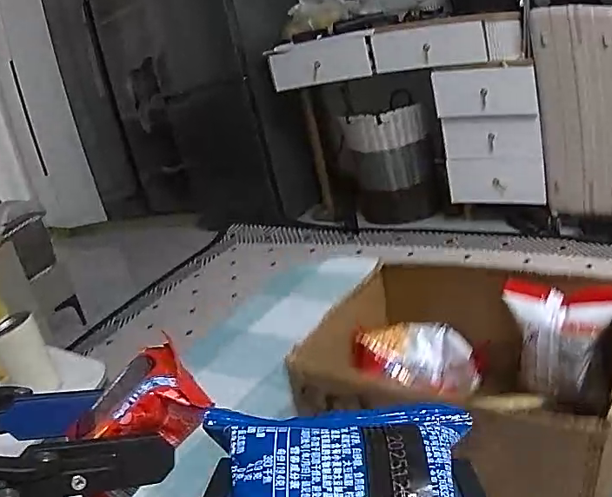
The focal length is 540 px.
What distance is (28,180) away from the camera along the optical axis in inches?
126.81

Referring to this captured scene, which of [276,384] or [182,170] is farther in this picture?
[182,170]

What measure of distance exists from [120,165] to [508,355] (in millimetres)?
2707

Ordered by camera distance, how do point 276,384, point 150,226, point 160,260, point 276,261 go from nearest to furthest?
1. point 276,384
2. point 276,261
3. point 160,260
4. point 150,226

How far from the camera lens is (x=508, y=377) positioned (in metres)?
0.38

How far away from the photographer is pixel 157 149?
2535mm

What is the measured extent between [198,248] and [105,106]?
0.99 meters

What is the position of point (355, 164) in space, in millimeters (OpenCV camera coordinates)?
(193, -334, 2091)

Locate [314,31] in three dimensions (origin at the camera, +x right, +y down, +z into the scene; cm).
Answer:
(2.0, -84.8, 195.9)

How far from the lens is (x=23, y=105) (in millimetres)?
2983

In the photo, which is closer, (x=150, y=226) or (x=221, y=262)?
(x=221, y=262)

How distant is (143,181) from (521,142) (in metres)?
1.87

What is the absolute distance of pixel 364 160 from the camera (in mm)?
2029

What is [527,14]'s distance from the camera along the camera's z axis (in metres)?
1.52

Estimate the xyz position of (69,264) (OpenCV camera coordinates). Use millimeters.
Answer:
(-1303, 48, 2755)

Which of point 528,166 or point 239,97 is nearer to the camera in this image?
point 528,166

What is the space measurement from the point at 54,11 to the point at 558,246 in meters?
2.74

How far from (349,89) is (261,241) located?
2.428 ft

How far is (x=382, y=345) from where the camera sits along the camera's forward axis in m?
0.37

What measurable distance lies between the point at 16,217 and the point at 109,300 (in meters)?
0.59

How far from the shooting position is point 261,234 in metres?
2.30

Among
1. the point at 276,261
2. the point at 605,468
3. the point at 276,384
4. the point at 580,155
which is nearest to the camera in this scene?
the point at 605,468

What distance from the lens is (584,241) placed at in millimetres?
1634
